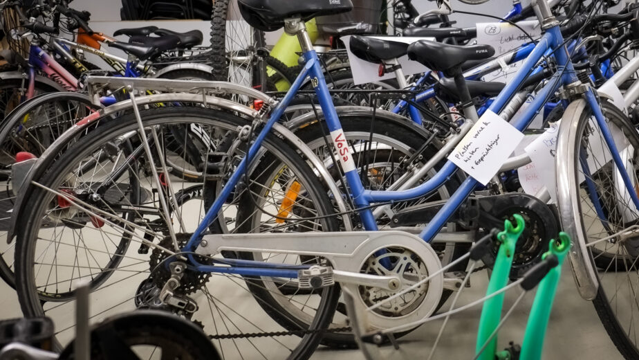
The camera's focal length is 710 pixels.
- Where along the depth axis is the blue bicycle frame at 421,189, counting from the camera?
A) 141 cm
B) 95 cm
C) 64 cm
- A
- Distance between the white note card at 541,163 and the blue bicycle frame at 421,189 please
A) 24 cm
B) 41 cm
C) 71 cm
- A
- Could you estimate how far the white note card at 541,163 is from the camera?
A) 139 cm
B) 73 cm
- A
